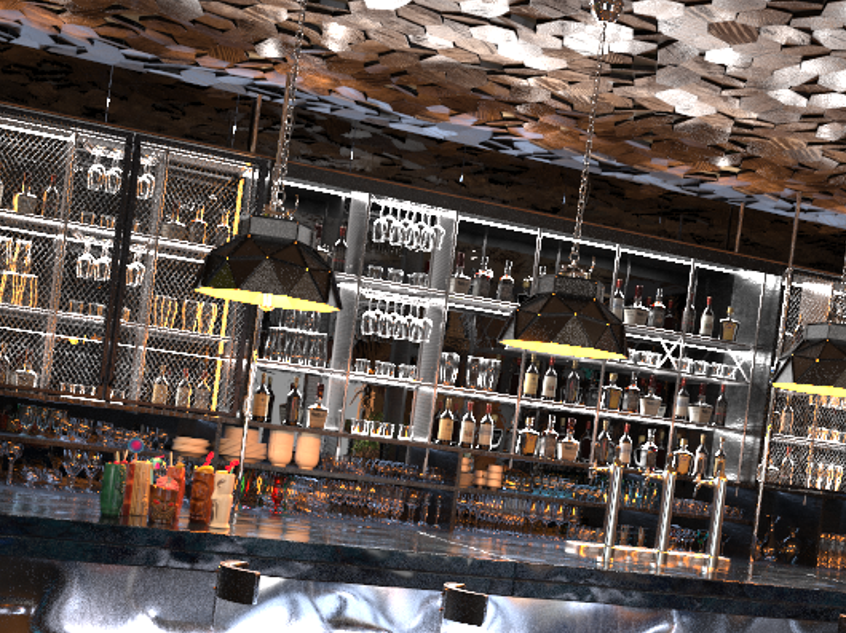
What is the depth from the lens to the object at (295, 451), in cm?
836.8
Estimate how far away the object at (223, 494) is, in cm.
535.1
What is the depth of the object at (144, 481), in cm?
543.7
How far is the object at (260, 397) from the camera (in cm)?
840.1
